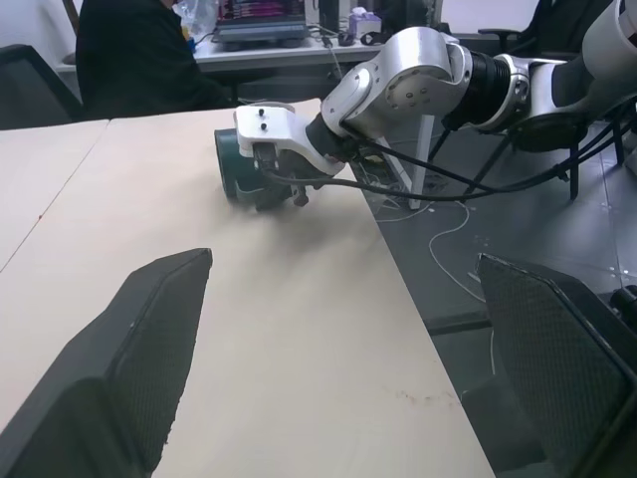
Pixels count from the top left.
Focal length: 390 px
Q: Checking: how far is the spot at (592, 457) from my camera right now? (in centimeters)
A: Roughly 6.4 cm
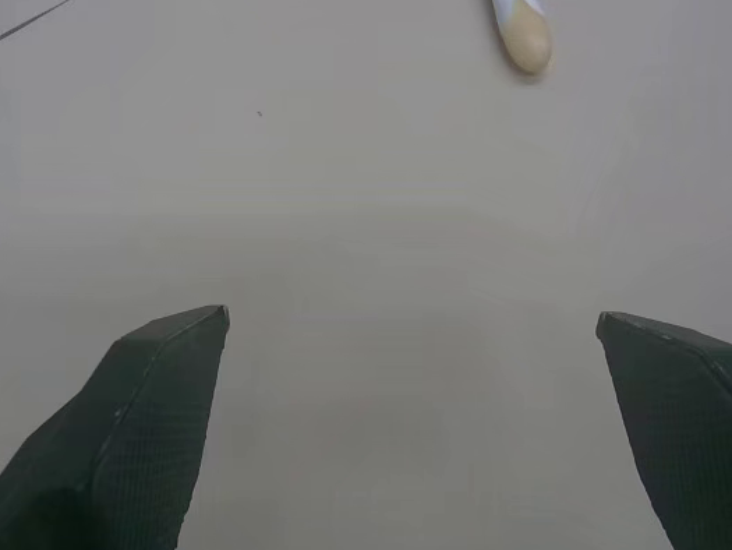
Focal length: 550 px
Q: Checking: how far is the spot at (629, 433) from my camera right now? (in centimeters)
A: Roughly 8.8 cm
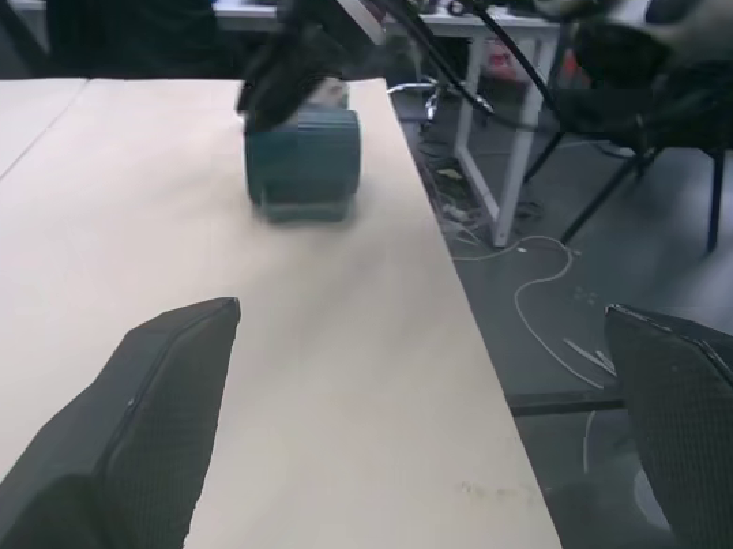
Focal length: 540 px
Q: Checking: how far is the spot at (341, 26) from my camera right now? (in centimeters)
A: Roughly 31.8 cm
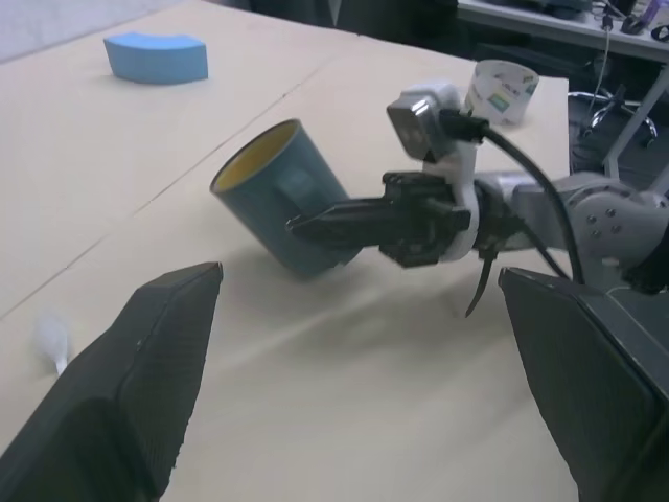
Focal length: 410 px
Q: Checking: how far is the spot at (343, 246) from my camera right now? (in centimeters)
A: Roughly 27.7 cm
